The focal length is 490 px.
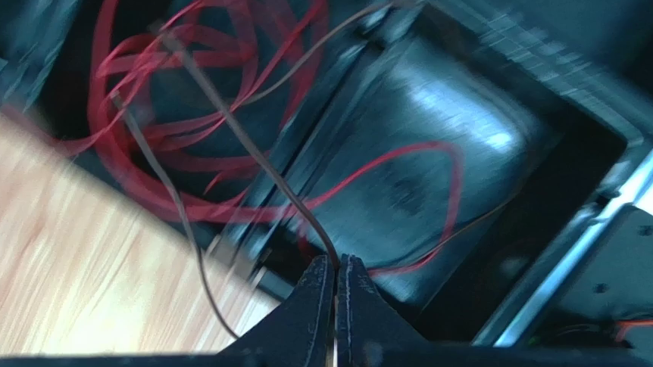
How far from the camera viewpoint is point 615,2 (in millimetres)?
255

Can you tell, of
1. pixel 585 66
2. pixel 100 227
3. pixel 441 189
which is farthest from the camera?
pixel 100 227

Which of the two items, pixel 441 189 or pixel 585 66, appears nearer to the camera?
pixel 585 66

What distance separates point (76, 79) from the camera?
0.240 meters

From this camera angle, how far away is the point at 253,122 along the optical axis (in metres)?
0.287

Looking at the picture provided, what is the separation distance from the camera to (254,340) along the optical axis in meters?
0.083

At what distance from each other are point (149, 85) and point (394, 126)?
14.4 cm

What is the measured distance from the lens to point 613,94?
7.24 inches

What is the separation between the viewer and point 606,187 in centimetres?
20.0

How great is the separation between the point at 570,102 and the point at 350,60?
0.290ft

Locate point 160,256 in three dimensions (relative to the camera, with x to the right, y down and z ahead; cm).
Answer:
(-10.5, 4.6, 30.9)

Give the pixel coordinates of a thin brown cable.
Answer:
[245, 141]

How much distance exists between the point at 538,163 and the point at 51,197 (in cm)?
29.7

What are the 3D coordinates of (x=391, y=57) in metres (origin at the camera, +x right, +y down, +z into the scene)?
(0.026, -0.051, 0.200)

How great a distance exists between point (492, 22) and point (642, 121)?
6.9 cm

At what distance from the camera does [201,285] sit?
30.9 centimetres

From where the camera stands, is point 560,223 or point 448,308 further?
point 448,308

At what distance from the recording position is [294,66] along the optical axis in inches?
10.97
